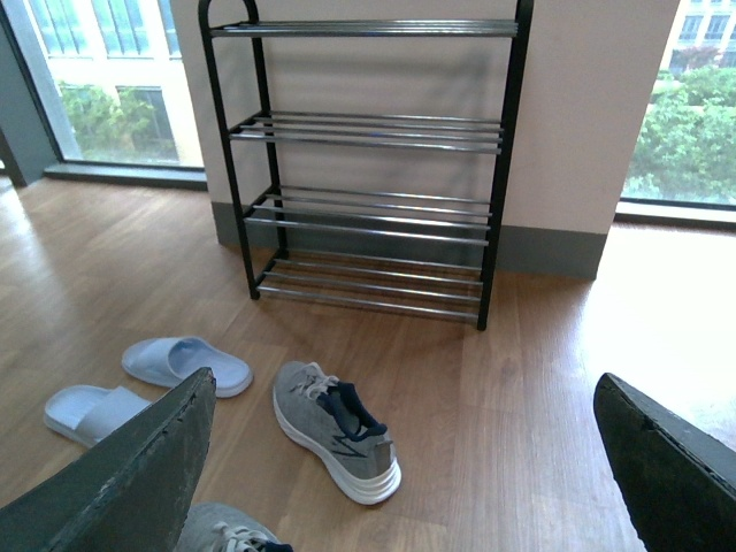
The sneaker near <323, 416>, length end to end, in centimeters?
around 25.0 centimeters
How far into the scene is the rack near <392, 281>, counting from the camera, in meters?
around 1.078 meters
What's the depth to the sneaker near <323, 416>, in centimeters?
around 63.6 centimeters
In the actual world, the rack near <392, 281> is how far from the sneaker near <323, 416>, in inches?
around 19.5 inches
